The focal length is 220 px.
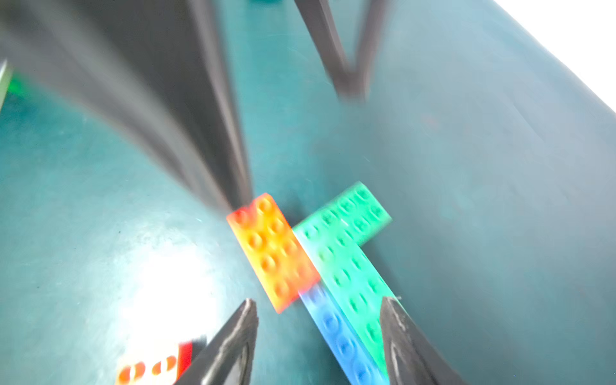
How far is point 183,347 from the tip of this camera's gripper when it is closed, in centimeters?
10.4

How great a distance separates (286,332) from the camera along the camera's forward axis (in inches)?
6.30

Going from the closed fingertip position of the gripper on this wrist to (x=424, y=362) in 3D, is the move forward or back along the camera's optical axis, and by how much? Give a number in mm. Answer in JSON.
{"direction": "back", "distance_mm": 34}

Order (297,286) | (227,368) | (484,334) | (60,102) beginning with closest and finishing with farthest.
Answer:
(227,368) → (297,286) → (484,334) → (60,102)

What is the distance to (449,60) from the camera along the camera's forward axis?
330 millimetres

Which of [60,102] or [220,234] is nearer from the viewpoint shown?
[220,234]

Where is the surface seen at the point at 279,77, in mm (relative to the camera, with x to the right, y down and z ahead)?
(-38, -133, 273)

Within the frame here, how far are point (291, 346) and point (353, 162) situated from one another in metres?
0.164

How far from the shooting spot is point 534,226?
22.4cm

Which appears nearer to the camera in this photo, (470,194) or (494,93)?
(470,194)

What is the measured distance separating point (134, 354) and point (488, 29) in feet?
2.046

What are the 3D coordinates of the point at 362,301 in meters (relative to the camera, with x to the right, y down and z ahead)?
(0.033, 0.065, 0.136)

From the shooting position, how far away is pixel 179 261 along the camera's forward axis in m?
0.172

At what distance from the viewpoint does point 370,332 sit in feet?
0.422

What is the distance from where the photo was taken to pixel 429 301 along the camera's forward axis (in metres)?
0.180

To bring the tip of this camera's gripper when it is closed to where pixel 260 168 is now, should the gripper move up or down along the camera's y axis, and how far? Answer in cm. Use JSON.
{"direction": "up", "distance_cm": 7.1}

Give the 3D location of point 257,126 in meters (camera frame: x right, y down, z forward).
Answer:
(-0.057, -0.065, 0.237)

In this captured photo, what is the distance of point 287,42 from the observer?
12.04 inches

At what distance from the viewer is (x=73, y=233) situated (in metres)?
0.173

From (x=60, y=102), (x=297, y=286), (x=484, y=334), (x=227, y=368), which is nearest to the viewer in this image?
(x=227, y=368)

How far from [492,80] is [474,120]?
98 millimetres

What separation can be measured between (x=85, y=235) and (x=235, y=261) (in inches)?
4.77

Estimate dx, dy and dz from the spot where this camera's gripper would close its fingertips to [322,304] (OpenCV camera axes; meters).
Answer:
(0.008, 0.019, 0.045)

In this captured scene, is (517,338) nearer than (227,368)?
No

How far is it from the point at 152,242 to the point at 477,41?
0.528m

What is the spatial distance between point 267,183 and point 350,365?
14.7 centimetres

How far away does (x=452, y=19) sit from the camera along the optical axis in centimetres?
38.5
